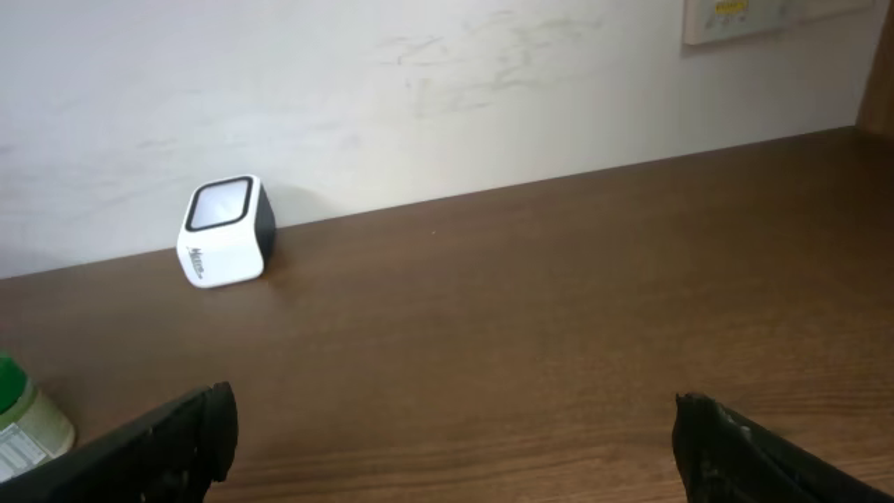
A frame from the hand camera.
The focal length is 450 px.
how far in front of the tool tip is the jar at (35, 426), along the approach
Measure in cm.
15.8
Compute the x-y correction (gripper frame, no approach) needed to point the gripper at the jar at (35, 426). Measure in cm.
left 28.2 / down 16.9
